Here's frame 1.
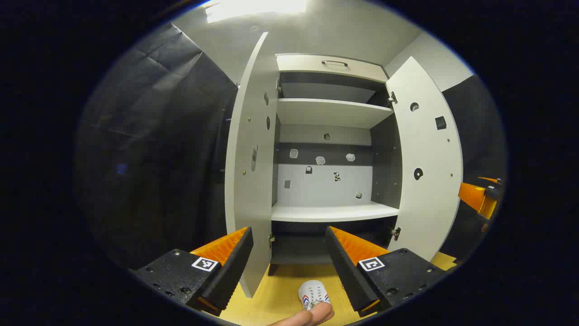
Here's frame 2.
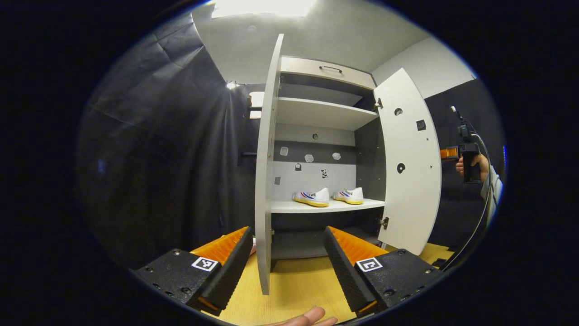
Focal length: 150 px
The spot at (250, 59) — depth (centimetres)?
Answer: 109.2 cm
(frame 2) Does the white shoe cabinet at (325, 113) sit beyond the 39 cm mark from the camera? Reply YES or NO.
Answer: YES
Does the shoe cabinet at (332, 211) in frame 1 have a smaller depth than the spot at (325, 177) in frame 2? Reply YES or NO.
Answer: YES
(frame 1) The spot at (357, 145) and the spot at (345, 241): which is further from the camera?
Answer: the spot at (357, 145)
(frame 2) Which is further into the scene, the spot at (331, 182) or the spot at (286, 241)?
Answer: the spot at (331, 182)
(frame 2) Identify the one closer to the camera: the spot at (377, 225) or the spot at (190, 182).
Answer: the spot at (377, 225)
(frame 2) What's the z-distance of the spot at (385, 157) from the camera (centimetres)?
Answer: 51.8 cm
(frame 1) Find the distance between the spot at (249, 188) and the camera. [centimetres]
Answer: 23.8 cm
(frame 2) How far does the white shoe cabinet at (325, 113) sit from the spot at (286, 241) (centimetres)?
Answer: 66.6 cm
